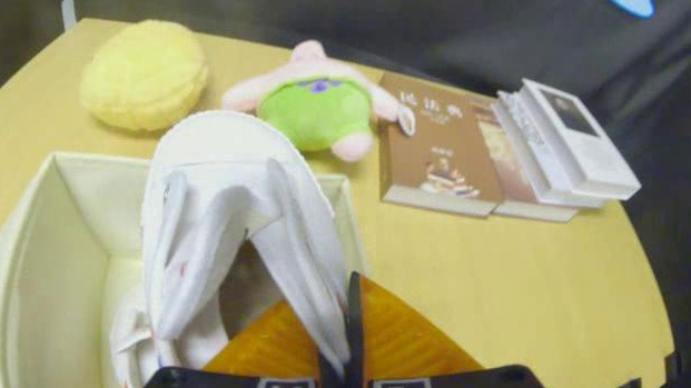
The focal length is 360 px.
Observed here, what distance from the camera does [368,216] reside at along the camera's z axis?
0.428 meters

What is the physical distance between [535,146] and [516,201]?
128 millimetres

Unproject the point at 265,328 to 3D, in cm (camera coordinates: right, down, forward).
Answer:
(-2.6, 5.2, 11.1)

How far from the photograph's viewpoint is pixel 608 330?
0.388 meters

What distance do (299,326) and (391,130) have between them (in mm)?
404

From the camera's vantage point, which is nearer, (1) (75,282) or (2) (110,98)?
(1) (75,282)

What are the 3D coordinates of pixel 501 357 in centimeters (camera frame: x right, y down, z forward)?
(17.1, 21.9, 34.6)

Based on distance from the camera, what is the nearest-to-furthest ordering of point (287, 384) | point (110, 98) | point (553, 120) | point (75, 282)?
point (287, 384) < point (75, 282) < point (110, 98) < point (553, 120)

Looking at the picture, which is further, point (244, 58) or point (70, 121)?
point (244, 58)

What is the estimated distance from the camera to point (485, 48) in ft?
2.361

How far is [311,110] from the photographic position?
0.381m

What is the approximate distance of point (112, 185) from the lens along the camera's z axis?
0.665 feet

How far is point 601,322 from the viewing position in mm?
396

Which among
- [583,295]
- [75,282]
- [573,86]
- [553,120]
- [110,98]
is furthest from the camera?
[573,86]

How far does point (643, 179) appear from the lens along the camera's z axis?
2.850 ft

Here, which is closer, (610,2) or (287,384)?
(287,384)

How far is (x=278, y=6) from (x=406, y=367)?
74.9 centimetres

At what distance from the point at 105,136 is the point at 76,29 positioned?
15.22 inches

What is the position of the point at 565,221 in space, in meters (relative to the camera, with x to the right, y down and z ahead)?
(0.352, 0.065, 0.512)

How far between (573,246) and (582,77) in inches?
22.72

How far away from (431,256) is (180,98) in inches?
14.22

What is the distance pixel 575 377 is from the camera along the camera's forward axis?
33.6 cm

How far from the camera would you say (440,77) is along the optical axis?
2.595 feet
